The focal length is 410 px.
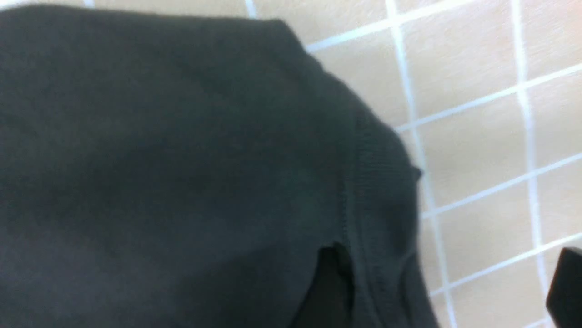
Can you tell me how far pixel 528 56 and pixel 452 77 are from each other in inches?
1.27

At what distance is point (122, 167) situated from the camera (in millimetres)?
141

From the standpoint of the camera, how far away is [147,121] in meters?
0.138

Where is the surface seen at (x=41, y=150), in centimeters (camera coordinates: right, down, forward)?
(-8.4, -0.7, 13.4)

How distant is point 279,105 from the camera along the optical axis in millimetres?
146

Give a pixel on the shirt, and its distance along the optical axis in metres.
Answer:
(182, 159), 0.144 metres

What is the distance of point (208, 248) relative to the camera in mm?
153

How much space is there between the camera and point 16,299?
14.4 cm

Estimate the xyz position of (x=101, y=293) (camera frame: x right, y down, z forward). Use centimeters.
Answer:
(-7.2, 4.4, 15.0)

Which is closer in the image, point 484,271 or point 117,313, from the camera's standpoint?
point 117,313

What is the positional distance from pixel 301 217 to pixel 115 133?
0.234ft

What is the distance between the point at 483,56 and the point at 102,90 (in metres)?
0.136

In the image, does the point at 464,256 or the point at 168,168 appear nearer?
the point at 168,168

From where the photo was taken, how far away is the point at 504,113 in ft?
0.540

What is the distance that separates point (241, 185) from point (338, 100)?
1.84 inches

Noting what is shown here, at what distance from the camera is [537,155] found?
0.173m

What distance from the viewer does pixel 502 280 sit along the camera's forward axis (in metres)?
0.189
